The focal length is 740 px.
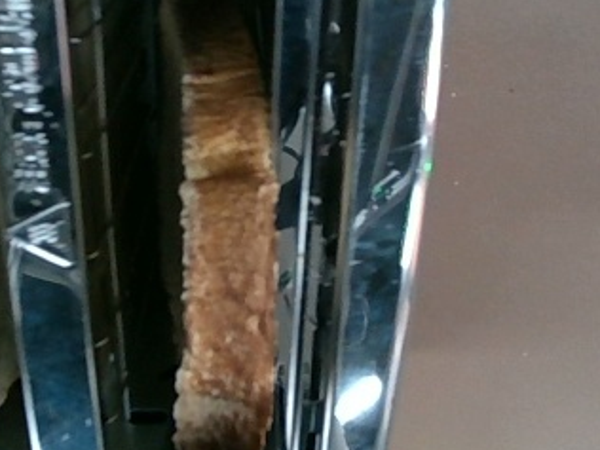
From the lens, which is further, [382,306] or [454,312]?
[454,312]

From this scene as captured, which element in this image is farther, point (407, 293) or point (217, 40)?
point (407, 293)

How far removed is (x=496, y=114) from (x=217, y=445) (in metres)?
0.244

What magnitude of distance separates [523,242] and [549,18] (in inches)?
4.51

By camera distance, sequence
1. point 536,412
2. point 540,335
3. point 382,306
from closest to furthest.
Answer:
point 382,306, point 540,335, point 536,412

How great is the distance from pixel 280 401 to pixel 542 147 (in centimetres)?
22.5

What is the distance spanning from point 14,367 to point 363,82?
0.111 metres

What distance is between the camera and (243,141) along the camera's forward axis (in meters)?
0.127

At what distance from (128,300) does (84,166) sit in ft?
0.146

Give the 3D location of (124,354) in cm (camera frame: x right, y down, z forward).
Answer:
(-4.2, 3.0, 17.7)

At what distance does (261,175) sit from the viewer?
126 mm

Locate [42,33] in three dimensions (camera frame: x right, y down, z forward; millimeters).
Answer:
(-44, -33, 122)

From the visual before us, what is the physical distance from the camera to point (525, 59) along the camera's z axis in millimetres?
321

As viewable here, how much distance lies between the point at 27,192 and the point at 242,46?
0.049 m

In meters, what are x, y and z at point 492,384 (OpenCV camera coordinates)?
(0.107, 0.087, 0.422)

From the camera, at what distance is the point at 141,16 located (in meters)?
0.157

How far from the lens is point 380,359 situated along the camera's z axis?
0.552ft

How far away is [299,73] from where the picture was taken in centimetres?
12.9

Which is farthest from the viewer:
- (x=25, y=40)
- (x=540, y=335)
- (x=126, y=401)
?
(x=540, y=335)

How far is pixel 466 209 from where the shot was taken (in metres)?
0.360

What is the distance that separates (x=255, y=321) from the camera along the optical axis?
0.128 meters

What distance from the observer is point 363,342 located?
164 millimetres
